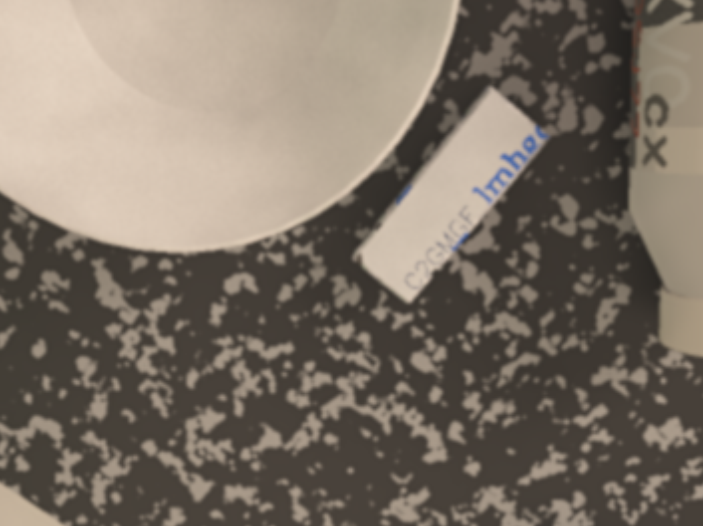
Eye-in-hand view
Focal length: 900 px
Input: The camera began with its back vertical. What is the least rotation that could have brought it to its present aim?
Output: approximately 77°
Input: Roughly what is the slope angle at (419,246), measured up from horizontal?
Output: approximately 0°
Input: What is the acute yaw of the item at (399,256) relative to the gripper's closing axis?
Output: approximately 52°
